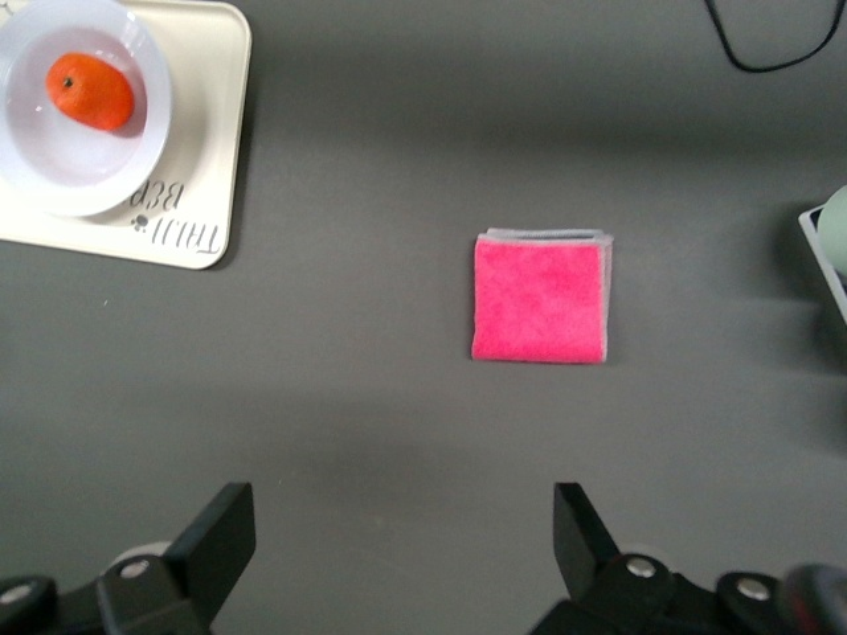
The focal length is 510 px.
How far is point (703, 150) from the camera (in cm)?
45.2
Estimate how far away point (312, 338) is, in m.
0.52
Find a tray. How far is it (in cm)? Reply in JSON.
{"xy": [175, 221], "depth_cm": 53.6}
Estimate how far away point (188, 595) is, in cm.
11.2
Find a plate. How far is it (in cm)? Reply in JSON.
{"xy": [72, 168], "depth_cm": 55.3}
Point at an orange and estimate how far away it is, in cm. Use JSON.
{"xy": [86, 86], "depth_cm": 48.7}
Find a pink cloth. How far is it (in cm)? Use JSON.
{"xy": [543, 281], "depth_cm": 46.3}
